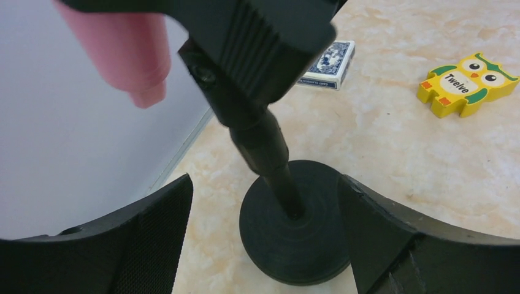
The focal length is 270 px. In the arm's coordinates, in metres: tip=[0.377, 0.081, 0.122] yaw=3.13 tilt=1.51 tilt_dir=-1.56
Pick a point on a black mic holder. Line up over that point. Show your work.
Black mic holder: at (295, 239)
Going straight down, the gripper lands at: (264, 181)
Error right in the image ~ 0.002 m
Error up in the image ~ -0.006 m
Image right, in the arm's axes = (cos(yaw), sin(yaw)) = (cos(3.13), sin(3.13)) = (-1.000, 0.012)
Image up, in the arm's axes = (-sin(yaw), cos(yaw)) = (-0.012, -1.000)
Move = error right * image right + error up * image up = 0.002 * (-1.000, 0.012) + (-0.006) * (-0.012, -1.000) = (-0.002, 0.006) m
Target = tip + move = (0.377, 0.081) + (-0.002, 0.006) = (0.375, 0.087) m
Distance to move = sqrt((-0.002)**2 + 0.006**2) = 0.006 m
Lined up to begin with (within 0.02 m)? 0.006 < 0.02, so yes
